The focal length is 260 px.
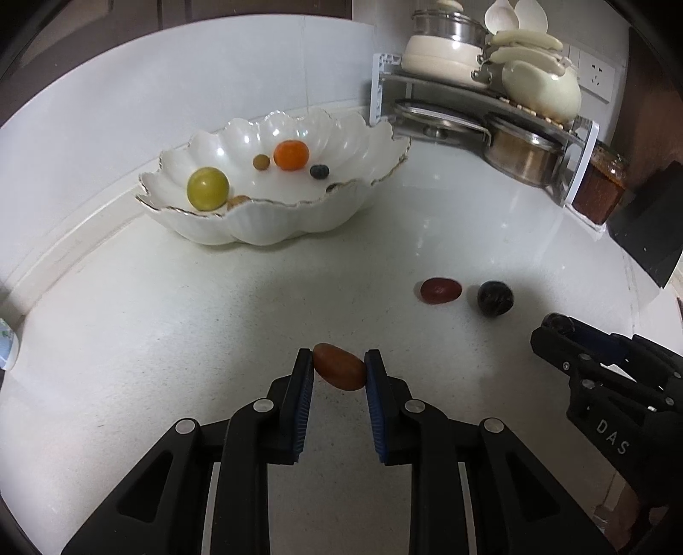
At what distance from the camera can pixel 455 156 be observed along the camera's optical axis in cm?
38.5

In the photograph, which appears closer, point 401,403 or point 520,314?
point 401,403

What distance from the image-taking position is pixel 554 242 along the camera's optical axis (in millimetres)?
240

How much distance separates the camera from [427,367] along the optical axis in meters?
0.151

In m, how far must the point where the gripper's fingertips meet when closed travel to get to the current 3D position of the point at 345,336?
0.036

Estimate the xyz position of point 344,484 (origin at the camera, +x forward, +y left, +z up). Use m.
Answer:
(0.108, -0.003, -0.100)

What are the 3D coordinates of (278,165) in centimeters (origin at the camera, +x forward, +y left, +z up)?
(29.6, 7.5, 15.4)

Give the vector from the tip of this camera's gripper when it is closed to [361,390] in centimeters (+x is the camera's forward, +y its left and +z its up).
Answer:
(1.2, -1.3, -2.3)

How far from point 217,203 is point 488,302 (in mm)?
263

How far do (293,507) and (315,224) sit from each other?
0.181m

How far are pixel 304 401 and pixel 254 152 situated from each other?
0.342 meters

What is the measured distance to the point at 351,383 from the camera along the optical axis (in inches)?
4.32

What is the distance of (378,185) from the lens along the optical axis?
7.27 inches

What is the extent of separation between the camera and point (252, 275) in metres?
0.201

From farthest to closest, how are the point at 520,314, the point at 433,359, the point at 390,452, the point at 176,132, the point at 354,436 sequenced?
the point at 176,132, the point at 520,314, the point at 433,359, the point at 354,436, the point at 390,452

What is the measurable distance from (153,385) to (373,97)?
52.4 cm

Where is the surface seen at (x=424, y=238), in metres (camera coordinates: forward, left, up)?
(0.231, -0.079, 0.047)

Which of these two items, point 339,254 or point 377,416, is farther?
point 339,254

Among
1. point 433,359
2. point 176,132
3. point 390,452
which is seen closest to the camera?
point 390,452

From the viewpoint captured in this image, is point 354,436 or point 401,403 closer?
point 401,403

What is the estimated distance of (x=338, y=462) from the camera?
0.117m

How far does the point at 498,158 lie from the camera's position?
0.351 metres

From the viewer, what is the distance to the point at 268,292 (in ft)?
0.622

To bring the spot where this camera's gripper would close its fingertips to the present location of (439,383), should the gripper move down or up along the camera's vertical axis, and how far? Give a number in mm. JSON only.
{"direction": "down", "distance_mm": 22}

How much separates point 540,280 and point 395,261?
0.487 feet

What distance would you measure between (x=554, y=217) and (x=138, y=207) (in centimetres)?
59.0

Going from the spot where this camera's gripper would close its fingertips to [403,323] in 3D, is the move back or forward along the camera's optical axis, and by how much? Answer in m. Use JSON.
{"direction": "forward", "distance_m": 0.042}
